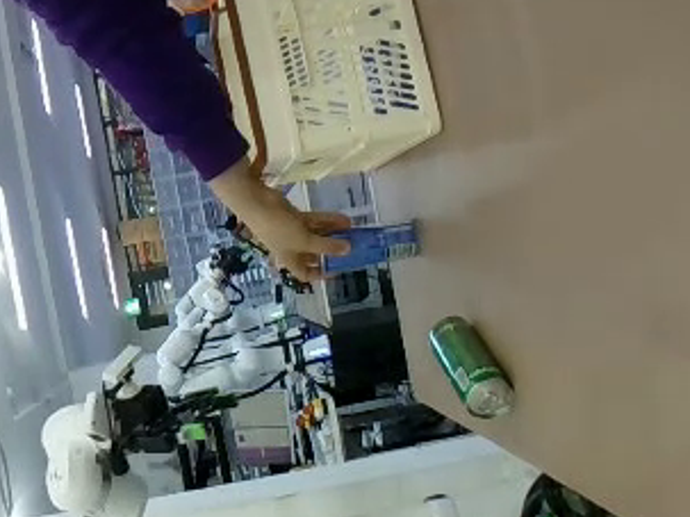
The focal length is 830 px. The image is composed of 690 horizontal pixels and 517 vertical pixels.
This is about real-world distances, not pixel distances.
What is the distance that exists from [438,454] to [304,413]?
993mm

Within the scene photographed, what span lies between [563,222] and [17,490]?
380.0cm

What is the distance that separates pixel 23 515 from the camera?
3.783m

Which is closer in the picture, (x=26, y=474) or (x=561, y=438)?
(x=561, y=438)

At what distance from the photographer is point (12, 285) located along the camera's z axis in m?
4.416

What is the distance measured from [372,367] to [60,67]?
14.516ft

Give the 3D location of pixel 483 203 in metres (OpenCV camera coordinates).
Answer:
(0.132, -0.053, 0.783)

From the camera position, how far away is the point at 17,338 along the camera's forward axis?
168.97 inches

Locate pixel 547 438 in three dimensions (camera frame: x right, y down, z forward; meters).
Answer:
(0.183, 0.153, 0.712)

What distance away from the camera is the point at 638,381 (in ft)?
1.757

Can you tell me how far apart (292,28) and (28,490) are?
12.476ft

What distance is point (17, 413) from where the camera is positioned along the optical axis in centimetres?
407.7

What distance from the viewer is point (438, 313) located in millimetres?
990

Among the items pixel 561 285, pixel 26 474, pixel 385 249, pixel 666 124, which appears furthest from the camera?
pixel 26 474

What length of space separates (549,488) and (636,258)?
18.95 inches

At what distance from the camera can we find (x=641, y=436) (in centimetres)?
54.0

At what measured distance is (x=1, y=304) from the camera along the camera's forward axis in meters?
4.172

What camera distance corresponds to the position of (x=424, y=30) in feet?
2.762

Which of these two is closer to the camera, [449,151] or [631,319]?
[631,319]

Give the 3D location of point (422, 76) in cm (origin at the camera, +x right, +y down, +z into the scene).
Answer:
(8.3, -18.9, 84.9)

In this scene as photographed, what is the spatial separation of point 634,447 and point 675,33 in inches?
11.21

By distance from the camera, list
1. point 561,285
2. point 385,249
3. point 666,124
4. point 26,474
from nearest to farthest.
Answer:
1. point 666,124
2. point 561,285
3. point 385,249
4. point 26,474

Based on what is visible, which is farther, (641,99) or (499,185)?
(499,185)
